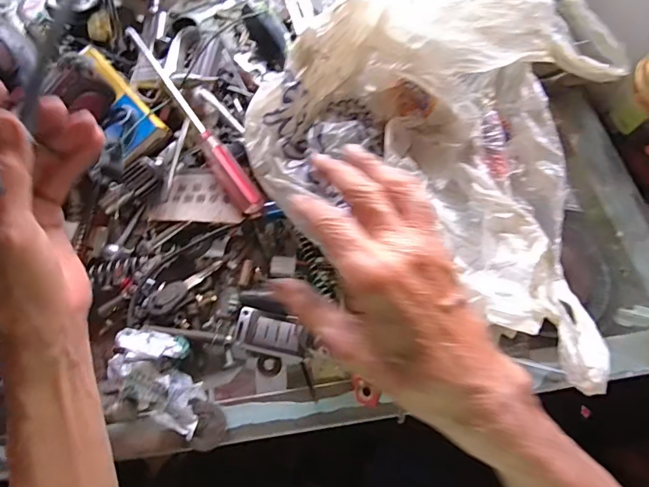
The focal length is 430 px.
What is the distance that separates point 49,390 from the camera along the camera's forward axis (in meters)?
0.233

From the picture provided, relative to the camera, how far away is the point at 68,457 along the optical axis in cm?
24.7

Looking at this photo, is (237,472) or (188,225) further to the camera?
(237,472)

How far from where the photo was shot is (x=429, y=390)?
21.6cm

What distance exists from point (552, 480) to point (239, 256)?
25.0 cm

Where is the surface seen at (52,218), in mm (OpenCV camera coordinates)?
(-173, -16, 260)

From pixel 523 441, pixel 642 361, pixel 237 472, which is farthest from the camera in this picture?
pixel 237 472

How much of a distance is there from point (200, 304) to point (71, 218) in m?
0.146

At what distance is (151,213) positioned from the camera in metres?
0.364

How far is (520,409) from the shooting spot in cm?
22.9

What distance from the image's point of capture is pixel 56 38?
44.6 cm

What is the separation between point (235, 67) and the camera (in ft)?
1.432

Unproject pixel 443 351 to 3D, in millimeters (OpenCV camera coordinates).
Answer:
(55, 50, 214)

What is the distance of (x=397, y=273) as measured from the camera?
210mm

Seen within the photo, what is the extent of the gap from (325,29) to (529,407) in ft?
0.987

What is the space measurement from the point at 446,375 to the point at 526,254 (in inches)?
5.11

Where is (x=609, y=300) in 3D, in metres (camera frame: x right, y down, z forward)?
(0.222, 0.043, 0.365)

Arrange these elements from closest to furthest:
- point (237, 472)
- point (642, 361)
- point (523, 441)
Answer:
point (523, 441), point (642, 361), point (237, 472)

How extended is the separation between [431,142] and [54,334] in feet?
0.973

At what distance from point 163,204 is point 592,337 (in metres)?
0.325

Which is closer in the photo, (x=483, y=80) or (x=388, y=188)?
(x=388, y=188)

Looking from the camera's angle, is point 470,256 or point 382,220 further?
point 470,256

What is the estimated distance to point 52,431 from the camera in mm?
239
